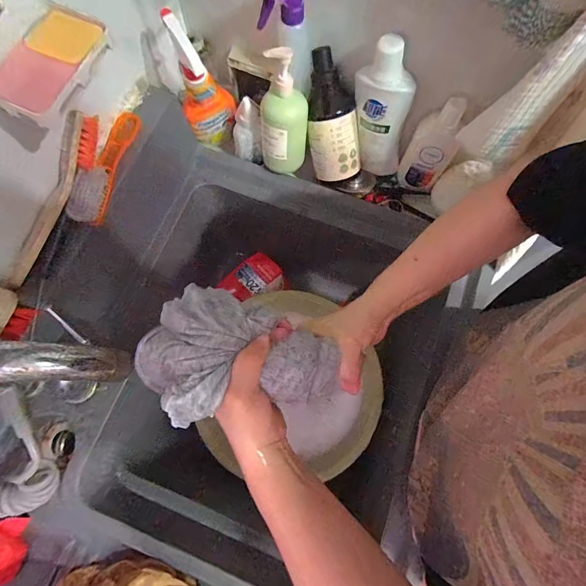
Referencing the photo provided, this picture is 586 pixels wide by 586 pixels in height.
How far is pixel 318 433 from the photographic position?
655mm

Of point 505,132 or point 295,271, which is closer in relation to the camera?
point 505,132

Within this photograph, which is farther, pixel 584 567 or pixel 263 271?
pixel 263 271

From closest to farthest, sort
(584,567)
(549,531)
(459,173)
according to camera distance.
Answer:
1. (584,567)
2. (549,531)
3. (459,173)

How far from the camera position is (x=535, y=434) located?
0.25 metres

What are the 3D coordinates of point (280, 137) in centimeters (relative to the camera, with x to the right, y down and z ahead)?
(-2.0, -25.5, 55.5)

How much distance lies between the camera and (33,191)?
0.44 m

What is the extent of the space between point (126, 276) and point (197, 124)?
0.30 metres

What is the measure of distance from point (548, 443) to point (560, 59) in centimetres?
36.4

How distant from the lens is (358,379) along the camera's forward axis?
0.35 metres

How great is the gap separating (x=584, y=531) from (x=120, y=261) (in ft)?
2.07

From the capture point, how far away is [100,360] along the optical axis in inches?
8.50

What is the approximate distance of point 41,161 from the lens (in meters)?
0.43

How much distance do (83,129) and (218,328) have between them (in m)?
0.35

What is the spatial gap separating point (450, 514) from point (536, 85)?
0.45 m

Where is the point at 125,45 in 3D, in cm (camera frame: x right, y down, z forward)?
(-25.6, -37.8, 51.8)

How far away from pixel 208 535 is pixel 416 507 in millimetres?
285

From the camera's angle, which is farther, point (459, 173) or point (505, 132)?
point (459, 173)

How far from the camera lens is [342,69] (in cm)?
54.2

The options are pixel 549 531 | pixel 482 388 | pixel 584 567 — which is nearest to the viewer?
pixel 584 567

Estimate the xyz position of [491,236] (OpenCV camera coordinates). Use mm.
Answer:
(228, -65, 389)

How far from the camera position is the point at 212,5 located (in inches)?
22.11

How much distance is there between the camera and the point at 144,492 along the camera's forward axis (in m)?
0.49
